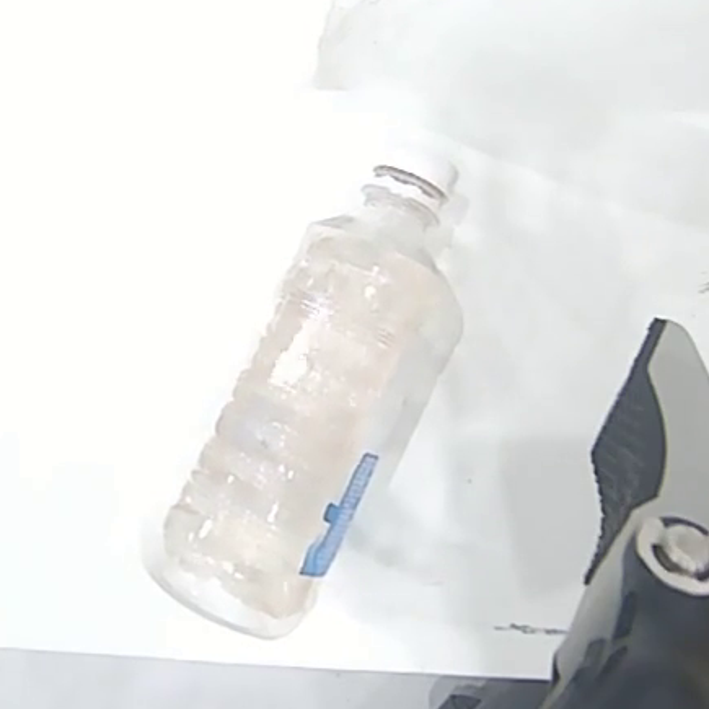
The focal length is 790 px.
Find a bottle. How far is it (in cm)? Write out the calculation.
Position in the image: (320, 416)
Edge pixels: (217, 620), (446, 157)
Span in pixels = √((446 − 217)² + (620 − 157)²) = 517 px
Real span ≈ 18.4 cm
Distance = focal length × real span / span in pixels = 790 × 18.4 / 517 = 28.1 cm
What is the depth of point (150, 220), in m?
0.345
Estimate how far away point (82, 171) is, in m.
0.354
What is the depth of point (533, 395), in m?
0.306
